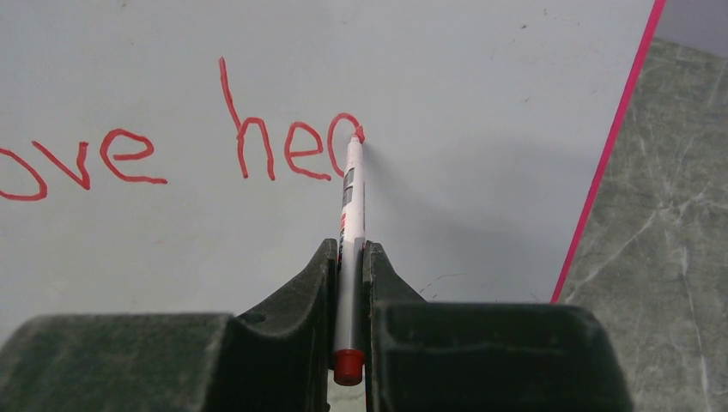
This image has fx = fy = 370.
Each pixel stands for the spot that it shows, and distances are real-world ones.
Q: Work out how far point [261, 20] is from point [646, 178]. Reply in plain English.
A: The distance from point [261, 20] to point [646, 178] is 44.3 cm.
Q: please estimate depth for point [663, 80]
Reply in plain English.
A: The distance between the camera and point [663, 80] comes out to 46.5 cm.
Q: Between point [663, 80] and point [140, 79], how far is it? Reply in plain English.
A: The actual distance between point [140, 79] and point [663, 80] is close to 56.8 cm.
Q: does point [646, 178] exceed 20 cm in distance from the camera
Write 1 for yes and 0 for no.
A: 1
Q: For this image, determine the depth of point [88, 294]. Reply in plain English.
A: Measured from the camera, point [88, 294] is 23.4 cm away.
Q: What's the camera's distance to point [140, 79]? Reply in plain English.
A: Point [140, 79] is at a depth of 17.1 cm.
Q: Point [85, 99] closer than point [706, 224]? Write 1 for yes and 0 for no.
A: 1
